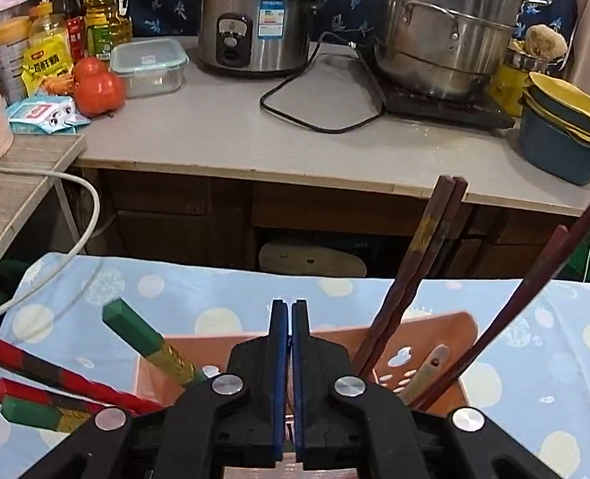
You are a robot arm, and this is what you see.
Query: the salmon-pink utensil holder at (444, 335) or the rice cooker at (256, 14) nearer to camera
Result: the salmon-pink utensil holder
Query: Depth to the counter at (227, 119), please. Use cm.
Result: 58.7 cm
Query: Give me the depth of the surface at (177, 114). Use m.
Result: 0.589 m
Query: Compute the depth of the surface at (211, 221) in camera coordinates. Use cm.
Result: 70.6 cm
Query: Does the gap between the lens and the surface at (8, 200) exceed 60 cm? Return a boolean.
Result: false
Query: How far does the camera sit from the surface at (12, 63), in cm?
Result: 51.8 cm
